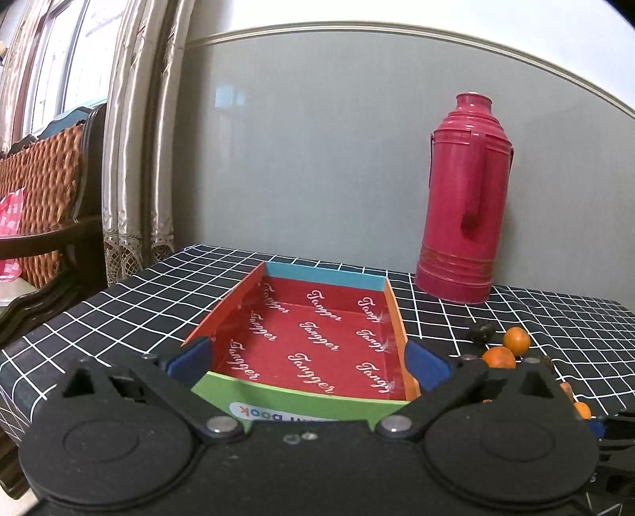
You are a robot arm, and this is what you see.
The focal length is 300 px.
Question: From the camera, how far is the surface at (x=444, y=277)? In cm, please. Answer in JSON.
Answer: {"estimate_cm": 45.4}

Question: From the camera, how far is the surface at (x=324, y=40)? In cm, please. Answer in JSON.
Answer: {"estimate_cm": 51.0}

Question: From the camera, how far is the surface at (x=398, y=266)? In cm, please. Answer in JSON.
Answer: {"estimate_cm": 60.8}

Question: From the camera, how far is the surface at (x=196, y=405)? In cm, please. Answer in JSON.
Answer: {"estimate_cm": 6.5}

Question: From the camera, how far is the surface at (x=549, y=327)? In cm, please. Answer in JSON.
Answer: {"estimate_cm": 36.1}

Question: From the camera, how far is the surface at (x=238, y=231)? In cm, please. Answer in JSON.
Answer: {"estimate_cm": 67.4}

